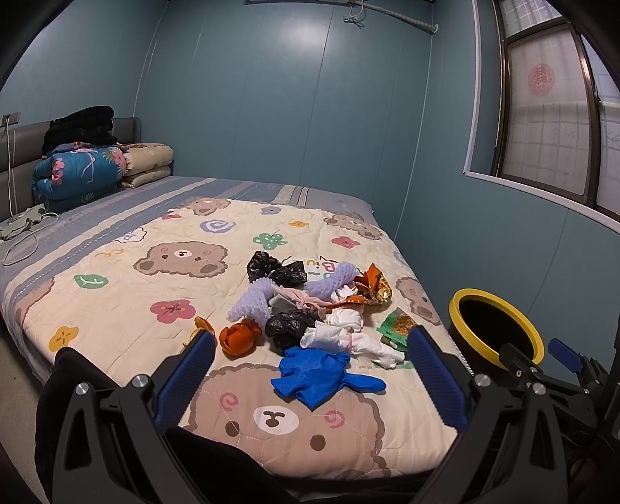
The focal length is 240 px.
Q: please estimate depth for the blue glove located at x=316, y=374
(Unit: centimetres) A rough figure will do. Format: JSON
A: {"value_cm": 25}
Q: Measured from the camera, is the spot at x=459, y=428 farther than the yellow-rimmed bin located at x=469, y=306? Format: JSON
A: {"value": false}
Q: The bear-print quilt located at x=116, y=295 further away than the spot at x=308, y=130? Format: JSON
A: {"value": false}
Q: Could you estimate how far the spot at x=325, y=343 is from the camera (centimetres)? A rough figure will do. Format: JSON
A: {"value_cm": 30}
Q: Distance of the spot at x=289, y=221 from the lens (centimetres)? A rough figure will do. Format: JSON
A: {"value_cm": 80}
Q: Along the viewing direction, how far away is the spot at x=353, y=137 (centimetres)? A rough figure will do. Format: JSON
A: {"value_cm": 164}
